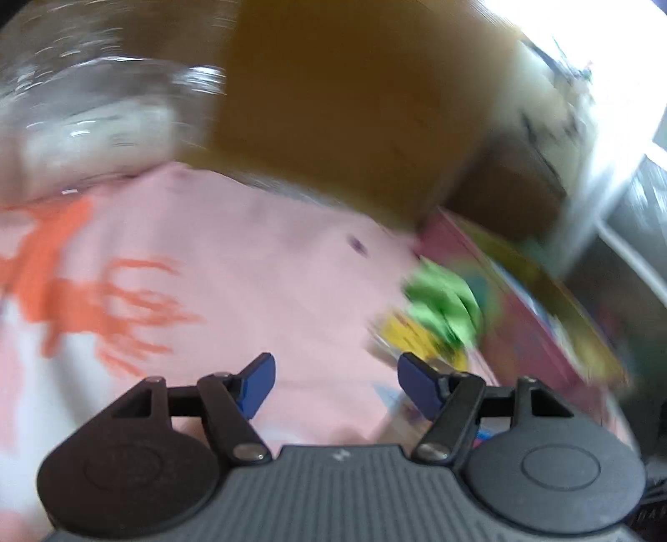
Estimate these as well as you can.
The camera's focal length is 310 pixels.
Query: Which of these two is further from the camera: the pink bedsheet at [259, 259], point [507, 124]?
Result: point [507, 124]
Query: Estimate depth: the brown headboard at [334, 104]. Give it in cm.
Result: ~33.2 cm
Query: Check whether the distance from the camera to point [107, 462] is below 3 cm.
Result: nope
Query: Where along the depth axis is point [250, 445], counting from the camera, in cm?
Result: ~6.2 cm
